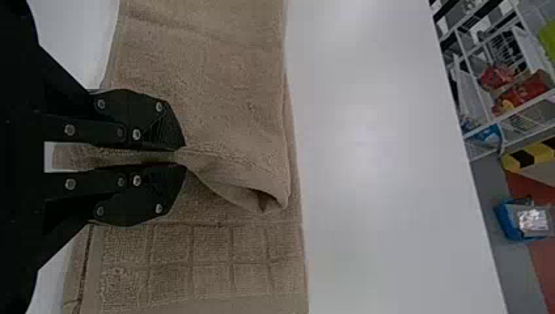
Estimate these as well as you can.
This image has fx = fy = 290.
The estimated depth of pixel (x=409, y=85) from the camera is 0.428 m.
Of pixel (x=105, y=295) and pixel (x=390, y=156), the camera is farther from pixel (x=390, y=156).
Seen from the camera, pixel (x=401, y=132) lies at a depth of 0.374 m.
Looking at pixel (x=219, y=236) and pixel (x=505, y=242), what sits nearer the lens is pixel (x=219, y=236).
